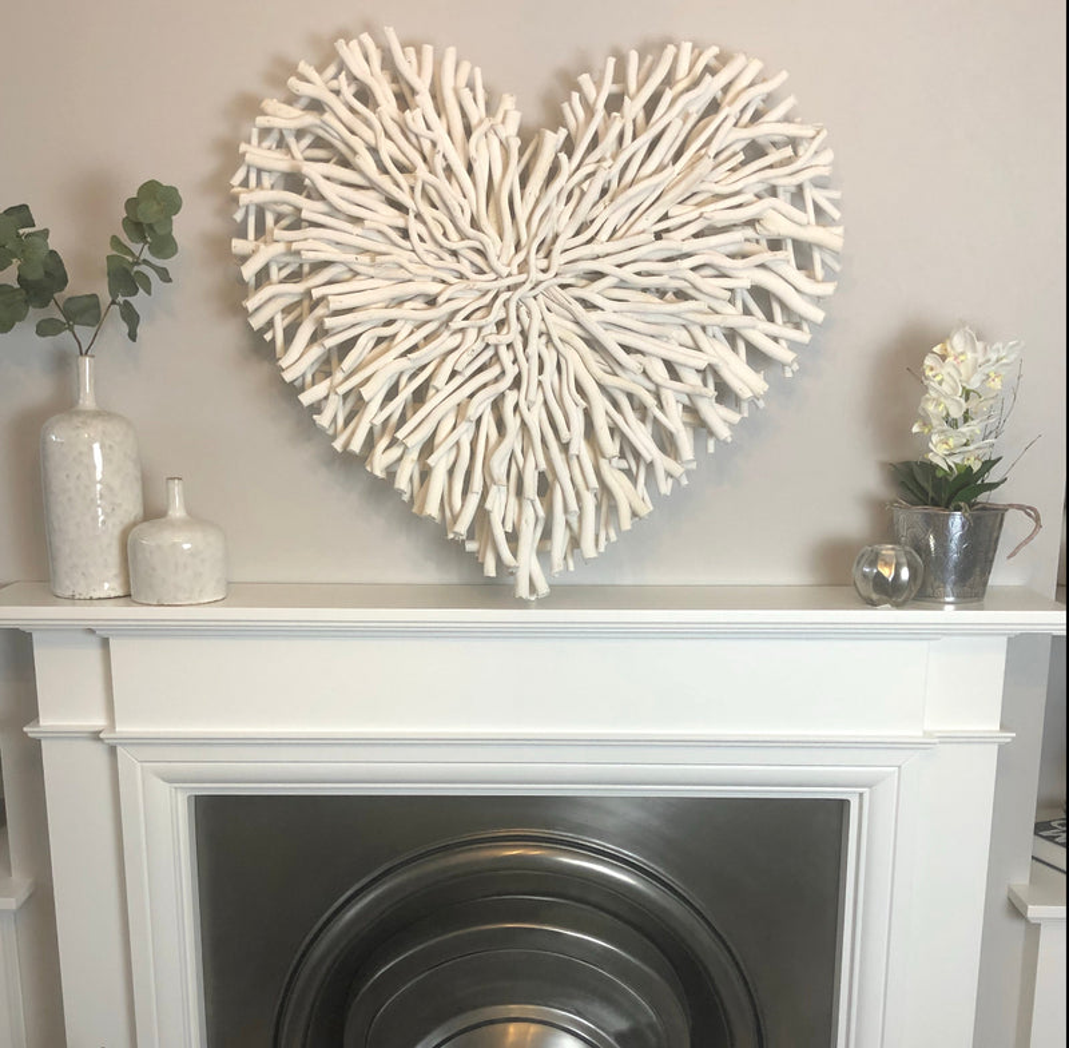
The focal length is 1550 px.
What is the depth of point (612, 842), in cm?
225.4
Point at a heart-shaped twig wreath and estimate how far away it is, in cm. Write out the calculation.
Location: (533, 281)
Opposite edges: (250, 286), (833, 270)
Size in pixels = √((833 - 250)² + (286 - 270)²) = 583 px
Actual size ≈ 78.6 cm
Distance = focal length × actual size / size in pixels = 1550 × 78.6 / 583 = 209.0 cm
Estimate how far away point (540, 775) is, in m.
2.195
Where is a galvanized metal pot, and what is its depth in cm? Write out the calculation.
Location: (952, 548)
Opposite edges: (913, 505), (986, 591)
Size in pixels = √((986 - 913)² + (591 - 505)²) = 113 px
Actual size ≈ 15.4 cm
Distance = focal length × actual size / size in pixels = 1550 × 15.4 / 113 = 211.2 cm
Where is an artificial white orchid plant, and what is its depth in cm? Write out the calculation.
Location: (961, 420)
Opposite edges: (937, 507), (982, 341)
Size in pixels = √((982 - 937)² + (507 - 341)²) = 172 px
Actual size ≈ 23.1 cm
Distance = focal length × actual size / size in pixels = 1550 × 23.1 / 172 = 208.2 cm
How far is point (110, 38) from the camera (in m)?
2.121
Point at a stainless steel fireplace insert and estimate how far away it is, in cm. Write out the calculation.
Location: (520, 923)
Opposite edges: (205, 923), (841, 917)
Size in pixels = √((841 - 205)² + (923 - 917)²) = 636 px
Actual size ≈ 92.8 cm
Distance = focal length × actual size / size in pixels = 1550 × 92.8 / 636 = 226.2 cm
